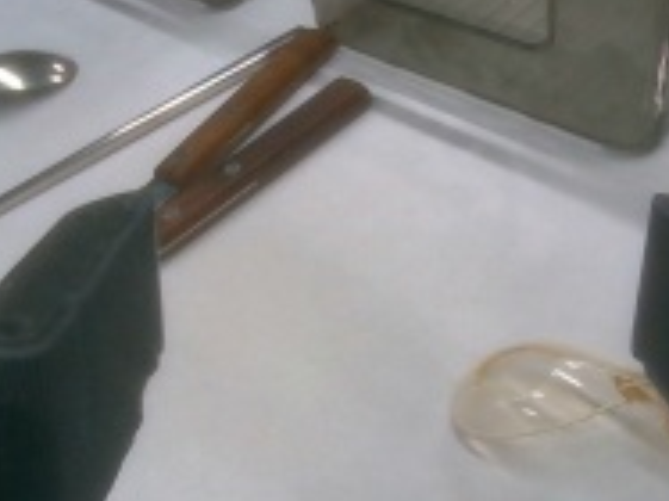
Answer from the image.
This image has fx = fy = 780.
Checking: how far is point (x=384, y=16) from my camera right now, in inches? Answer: Roughly 11.3in.
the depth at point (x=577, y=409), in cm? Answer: Roughly 19.8cm.
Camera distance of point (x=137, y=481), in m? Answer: Roughly 0.205m.
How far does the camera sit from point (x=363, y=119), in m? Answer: Roughly 0.287m.
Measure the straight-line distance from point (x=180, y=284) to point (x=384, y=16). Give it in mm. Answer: Roughly 126mm.
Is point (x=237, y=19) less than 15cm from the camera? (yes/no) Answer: No.
